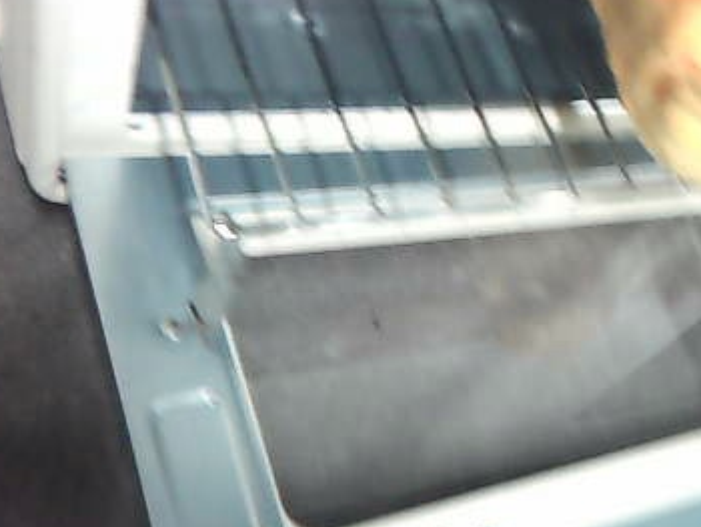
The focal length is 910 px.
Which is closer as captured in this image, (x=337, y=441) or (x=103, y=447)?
(x=103, y=447)

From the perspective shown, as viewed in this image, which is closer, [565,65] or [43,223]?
[43,223]

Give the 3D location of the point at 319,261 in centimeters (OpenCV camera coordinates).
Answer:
(-1.1, -0.1, 33.4)

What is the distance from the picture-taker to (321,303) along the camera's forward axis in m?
0.325

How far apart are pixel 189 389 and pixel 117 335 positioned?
0.024m

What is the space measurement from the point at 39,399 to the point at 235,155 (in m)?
0.093

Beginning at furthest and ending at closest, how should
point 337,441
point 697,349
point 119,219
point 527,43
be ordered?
point 527,43
point 697,349
point 337,441
point 119,219

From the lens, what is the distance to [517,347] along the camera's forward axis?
0.340 metres

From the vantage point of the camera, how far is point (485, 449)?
1.021 ft

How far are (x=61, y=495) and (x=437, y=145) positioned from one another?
0.166 m

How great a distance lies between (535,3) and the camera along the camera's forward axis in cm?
41.2

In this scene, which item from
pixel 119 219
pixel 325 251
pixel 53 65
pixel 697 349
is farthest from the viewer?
pixel 697 349

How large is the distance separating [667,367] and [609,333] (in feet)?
0.093

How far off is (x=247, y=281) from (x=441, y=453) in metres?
0.089

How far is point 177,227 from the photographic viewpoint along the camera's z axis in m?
0.274

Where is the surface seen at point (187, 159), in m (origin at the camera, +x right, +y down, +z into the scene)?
(-0.049, -0.031, 0.288)

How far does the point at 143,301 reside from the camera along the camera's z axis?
0.847 ft

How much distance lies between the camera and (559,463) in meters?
0.317

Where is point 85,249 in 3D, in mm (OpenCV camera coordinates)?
(-72, -3, 263)

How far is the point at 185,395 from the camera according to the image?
246 mm

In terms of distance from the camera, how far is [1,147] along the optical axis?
1.054 ft

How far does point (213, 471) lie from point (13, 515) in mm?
62

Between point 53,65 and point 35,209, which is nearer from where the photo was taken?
point 53,65
